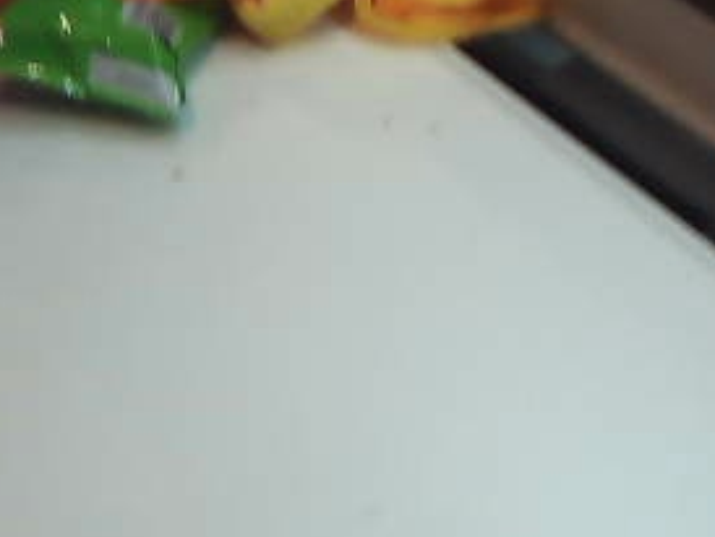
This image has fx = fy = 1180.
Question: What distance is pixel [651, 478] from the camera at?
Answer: About 59.0 centimeters

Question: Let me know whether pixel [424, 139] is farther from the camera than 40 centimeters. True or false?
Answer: True

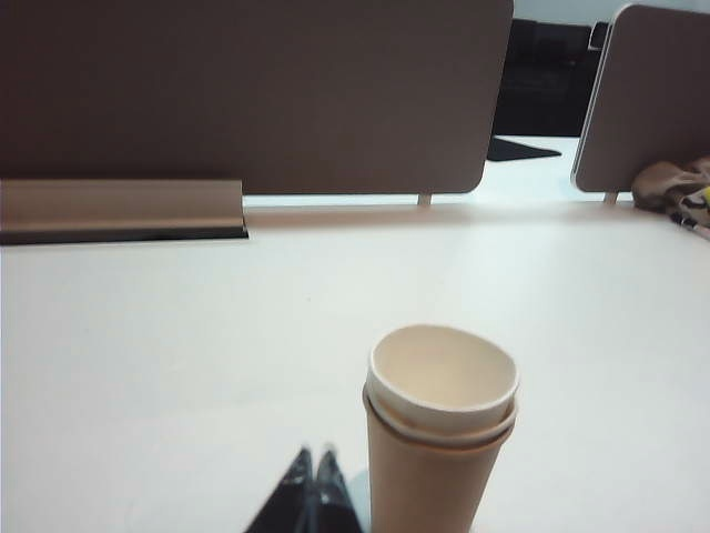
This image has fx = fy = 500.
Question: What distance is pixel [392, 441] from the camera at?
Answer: About 22.4 centimeters

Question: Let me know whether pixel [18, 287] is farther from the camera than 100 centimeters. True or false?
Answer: False

